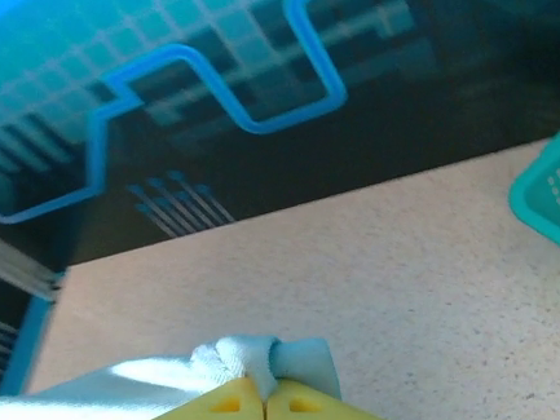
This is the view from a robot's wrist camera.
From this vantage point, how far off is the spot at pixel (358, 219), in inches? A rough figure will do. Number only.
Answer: 26
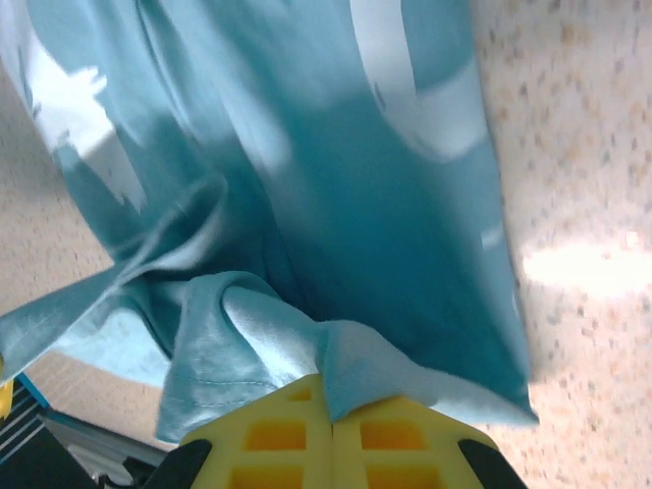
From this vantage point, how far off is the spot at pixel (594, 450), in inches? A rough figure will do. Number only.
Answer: 7
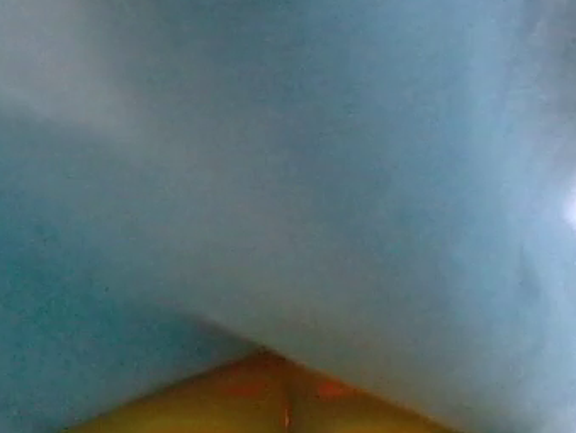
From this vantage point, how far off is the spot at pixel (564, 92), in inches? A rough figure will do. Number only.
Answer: 3
